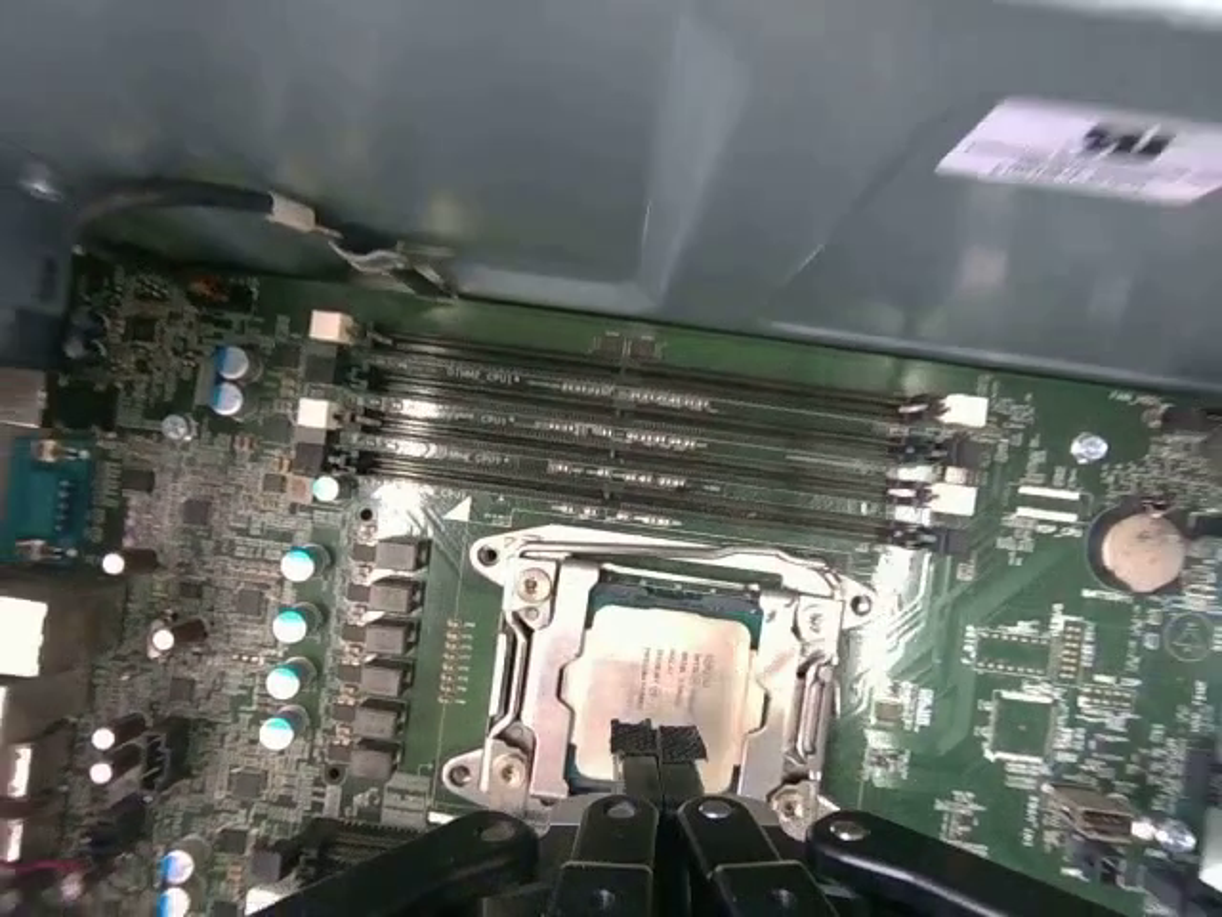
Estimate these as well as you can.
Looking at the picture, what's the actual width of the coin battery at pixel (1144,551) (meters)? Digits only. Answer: 0.020
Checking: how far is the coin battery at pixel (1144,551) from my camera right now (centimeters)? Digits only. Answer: 18.7
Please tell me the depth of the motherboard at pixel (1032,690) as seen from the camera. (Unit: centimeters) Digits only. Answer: 19.3
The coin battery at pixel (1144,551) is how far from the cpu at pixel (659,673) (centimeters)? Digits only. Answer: 12.5
